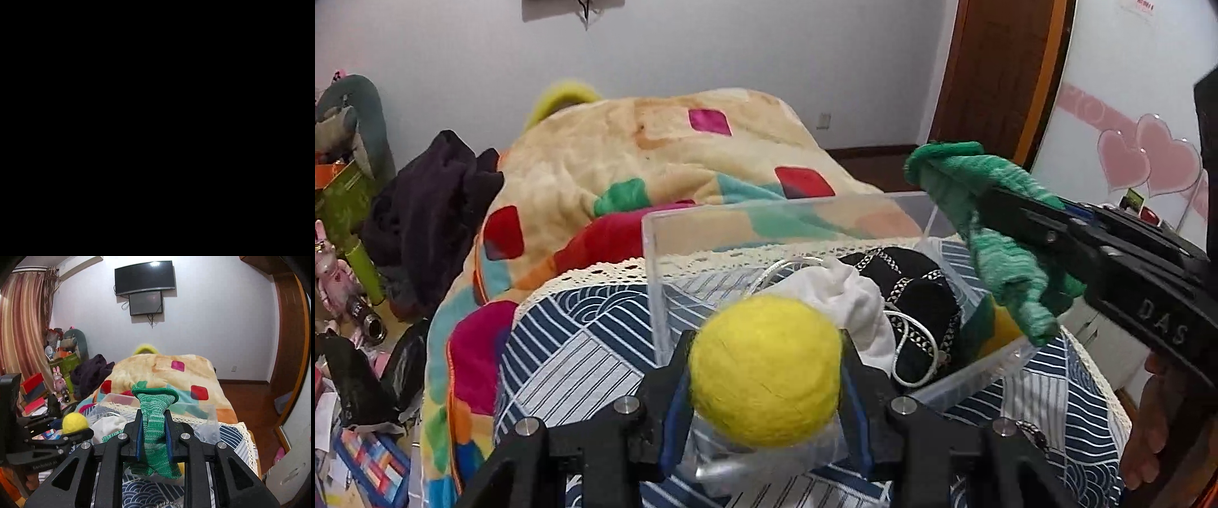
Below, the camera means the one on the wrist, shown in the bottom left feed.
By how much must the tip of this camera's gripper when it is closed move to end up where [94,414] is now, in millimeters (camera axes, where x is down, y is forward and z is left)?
(27, 102, 125)

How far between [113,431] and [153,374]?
0.513 metres

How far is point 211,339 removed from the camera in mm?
1294

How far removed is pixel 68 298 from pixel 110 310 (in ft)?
2.903

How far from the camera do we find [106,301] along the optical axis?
1.208 meters

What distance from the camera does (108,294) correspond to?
3.772ft

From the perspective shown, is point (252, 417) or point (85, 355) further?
point (85, 355)

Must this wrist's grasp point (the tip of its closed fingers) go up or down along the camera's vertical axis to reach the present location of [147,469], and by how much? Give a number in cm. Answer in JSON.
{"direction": "down", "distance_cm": 3.5}

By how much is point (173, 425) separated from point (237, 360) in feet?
5.805

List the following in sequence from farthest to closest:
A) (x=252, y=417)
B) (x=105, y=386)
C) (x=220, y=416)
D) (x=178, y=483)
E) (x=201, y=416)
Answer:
(x=252, y=417) → (x=105, y=386) → (x=220, y=416) → (x=201, y=416) → (x=178, y=483)

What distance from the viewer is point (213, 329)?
1.224 meters

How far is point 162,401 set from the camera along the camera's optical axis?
0.121 m

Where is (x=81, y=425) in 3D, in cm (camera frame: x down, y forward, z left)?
(5.8, 14.1, 10.0)

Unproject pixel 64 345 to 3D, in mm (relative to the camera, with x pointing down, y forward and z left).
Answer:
(-573, 1356, 1284)

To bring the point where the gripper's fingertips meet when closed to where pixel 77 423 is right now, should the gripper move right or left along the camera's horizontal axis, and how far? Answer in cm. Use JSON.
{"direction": "left", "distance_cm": 10.6}

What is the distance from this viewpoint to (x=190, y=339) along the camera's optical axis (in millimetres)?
1340

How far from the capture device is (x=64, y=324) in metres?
1.381

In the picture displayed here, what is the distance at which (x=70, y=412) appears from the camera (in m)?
0.587

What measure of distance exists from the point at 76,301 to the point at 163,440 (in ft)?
6.713

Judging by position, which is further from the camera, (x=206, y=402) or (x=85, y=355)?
(x=85, y=355)

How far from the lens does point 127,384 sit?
645 mm

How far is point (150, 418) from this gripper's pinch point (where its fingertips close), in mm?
28

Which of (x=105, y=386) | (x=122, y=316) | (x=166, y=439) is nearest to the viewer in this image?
(x=166, y=439)

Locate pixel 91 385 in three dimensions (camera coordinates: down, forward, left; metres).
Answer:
(0.006, 0.691, 0.381)

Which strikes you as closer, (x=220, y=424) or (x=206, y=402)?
(x=220, y=424)

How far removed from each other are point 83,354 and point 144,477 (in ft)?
5.663

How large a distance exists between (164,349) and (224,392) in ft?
3.212
